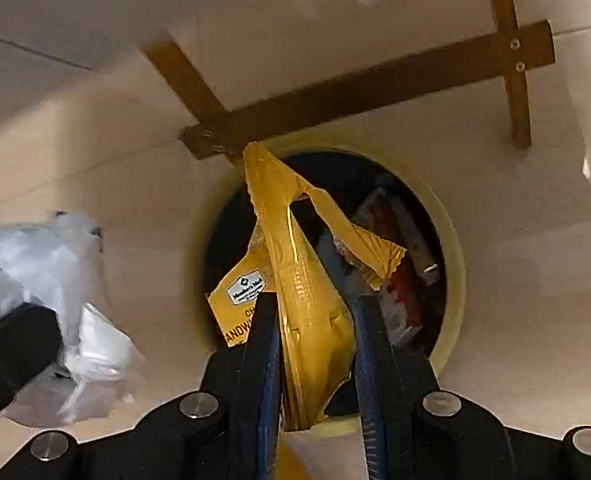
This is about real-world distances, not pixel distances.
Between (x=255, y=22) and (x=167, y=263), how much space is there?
16.81 inches

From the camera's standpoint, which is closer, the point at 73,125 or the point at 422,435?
the point at 422,435

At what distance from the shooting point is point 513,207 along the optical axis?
0.559 meters

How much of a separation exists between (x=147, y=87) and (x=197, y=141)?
0.352 meters

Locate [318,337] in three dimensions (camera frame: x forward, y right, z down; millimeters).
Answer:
(108, 5, 22)

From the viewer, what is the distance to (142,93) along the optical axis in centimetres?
83.7

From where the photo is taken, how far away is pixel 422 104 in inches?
24.08

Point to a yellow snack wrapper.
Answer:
(306, 283)

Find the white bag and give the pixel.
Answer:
[29,275]

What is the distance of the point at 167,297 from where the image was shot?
79.0 centimetres

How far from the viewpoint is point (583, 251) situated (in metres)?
0.520

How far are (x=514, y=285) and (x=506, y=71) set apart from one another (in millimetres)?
263

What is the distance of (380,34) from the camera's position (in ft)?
2.170

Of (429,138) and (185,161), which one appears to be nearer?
(429,138)

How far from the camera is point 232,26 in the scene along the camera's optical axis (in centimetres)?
76.1

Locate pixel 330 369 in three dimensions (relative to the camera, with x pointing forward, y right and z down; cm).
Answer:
(10.7, 0.8, 2.9)

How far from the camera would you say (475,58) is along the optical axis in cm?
43.6

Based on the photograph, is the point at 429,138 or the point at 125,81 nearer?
the point at 429,138

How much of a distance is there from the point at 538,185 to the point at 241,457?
577 mm
